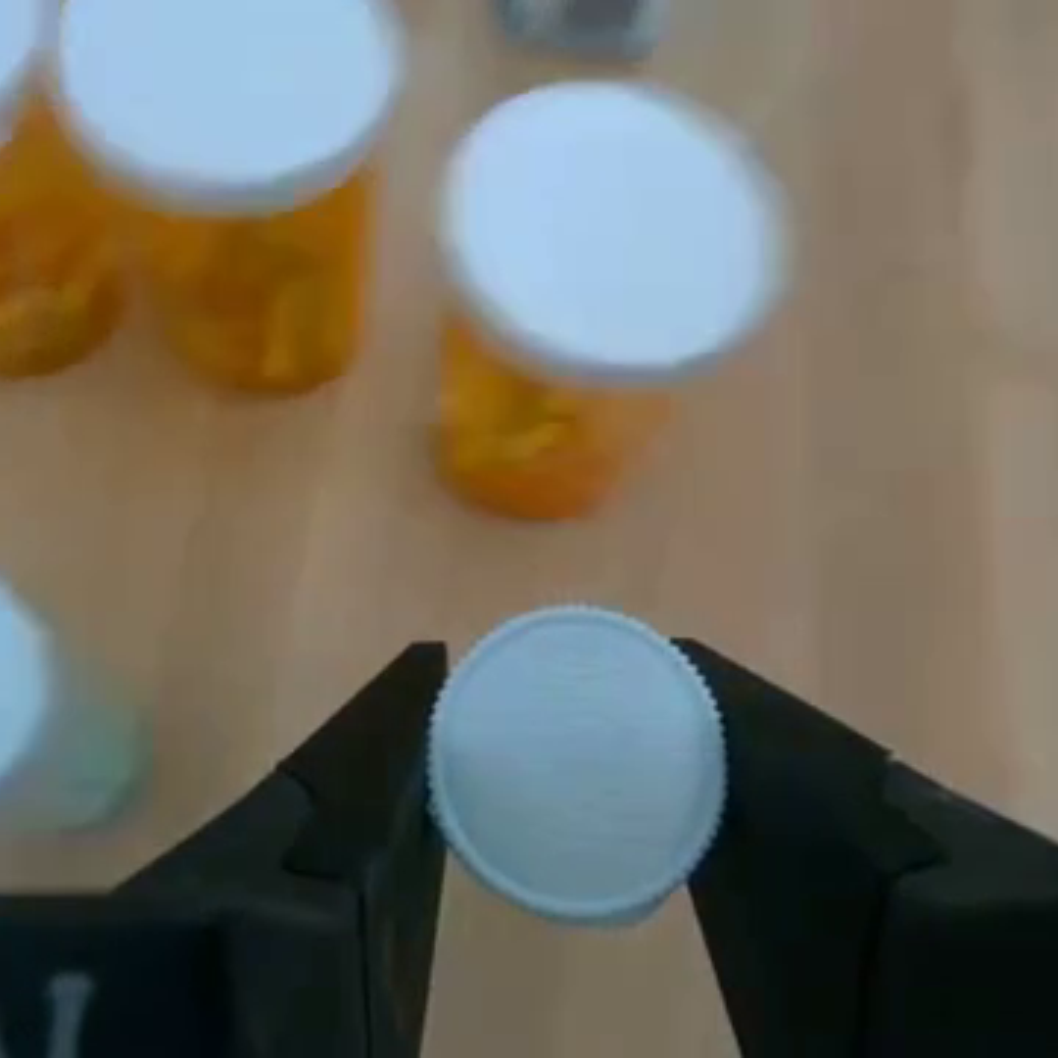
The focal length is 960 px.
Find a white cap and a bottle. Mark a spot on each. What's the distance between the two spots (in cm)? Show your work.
White cap: at (577, 730), depth ~ 8.5 cm
Bottle: at (224, 98), depth ~ 12.2 cm
Difference in the image plane ~ 8.4 cm
Depth difference = 12.2 - 8.5 = 3.7 cm
Total distance = sqrt(difference in the image plane**2 + depth difference**2) = sqrt(8.4**2 + 3.7**2) = 9.2 cm
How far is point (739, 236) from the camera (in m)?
0.121
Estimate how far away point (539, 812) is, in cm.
8.2
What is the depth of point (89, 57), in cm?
12.3
